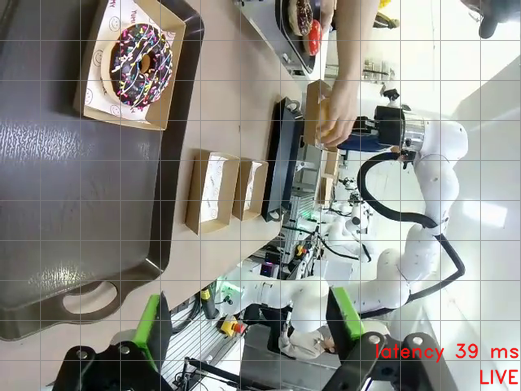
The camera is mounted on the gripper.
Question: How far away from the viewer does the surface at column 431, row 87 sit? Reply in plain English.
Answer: From the viewpoint of this photo, the surface at column 431, row 87 is 388.7 centimetres away.

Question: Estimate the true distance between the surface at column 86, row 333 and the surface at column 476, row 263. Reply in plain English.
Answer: distance from the surface at column 86, row 333 to the surface at column 476, row 263 is roughly 334.8 centimetres

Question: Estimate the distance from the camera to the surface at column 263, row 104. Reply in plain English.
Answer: The surface at column 263, row 104 lies at roughly 75.1 centimetres from the camera.

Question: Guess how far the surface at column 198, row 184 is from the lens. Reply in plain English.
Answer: From the lens, the surface at column 198, row 184 is about 48.9 centimetres away.

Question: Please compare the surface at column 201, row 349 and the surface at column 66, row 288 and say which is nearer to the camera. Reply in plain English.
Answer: Out of the surface at column 201, row 349 and the surface at column 66, row 288, closest to the camera is the surface at column 66, row 288.

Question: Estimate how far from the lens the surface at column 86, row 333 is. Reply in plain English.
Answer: The range from the camera to the surface at column 86, row 333 is 30.4 centimetres.

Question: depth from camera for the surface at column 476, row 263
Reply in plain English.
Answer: The scene depth at the surface at column 476, row 263 is 246.1 centimetres.

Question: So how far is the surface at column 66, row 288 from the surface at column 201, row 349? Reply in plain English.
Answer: The 3D distance between the surface at column 66, row 288 and the surface at column 201, row 349 comes to 87.4 centimetres.

